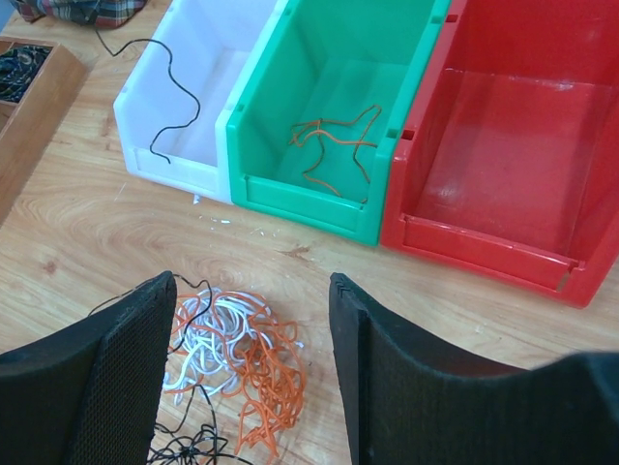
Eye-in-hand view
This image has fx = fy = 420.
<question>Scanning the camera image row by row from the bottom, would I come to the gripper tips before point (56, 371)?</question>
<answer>Nope</answer>
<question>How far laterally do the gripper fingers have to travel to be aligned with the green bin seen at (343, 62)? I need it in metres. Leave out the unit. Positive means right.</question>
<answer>0.073</answer>
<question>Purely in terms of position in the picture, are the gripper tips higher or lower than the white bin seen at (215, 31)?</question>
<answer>Lower</answer>
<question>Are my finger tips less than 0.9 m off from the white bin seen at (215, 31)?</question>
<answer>Yep</answer>
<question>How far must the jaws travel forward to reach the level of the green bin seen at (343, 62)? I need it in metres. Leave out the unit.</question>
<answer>0.281</answer>
